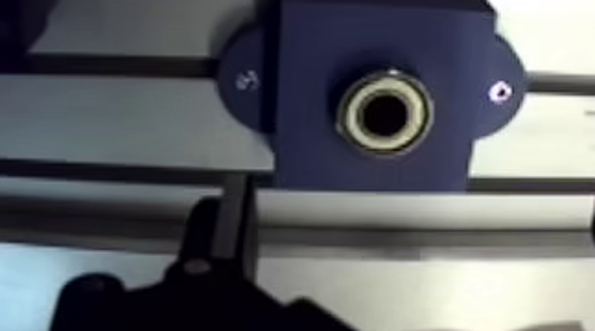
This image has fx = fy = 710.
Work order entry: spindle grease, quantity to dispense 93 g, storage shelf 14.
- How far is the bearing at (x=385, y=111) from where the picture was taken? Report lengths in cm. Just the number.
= 24.8
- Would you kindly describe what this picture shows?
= A dark blue block with rounded ears and a light metallic ring around a dark hole sits on a pale surface, with part of a black gripper visible below it.
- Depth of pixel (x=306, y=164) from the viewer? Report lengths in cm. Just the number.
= 26.1
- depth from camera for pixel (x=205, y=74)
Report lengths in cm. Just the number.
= 27.3
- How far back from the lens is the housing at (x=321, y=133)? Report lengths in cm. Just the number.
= 25.5
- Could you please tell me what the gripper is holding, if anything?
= The gripper does not appear to be holding anything.
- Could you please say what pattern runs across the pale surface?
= Dark, straight, roughly parallel lines
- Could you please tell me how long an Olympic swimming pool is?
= An Olympic swimming pool is 50 metres long.
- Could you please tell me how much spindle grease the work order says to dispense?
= The work order says to dispense 93 g of spindle grease.
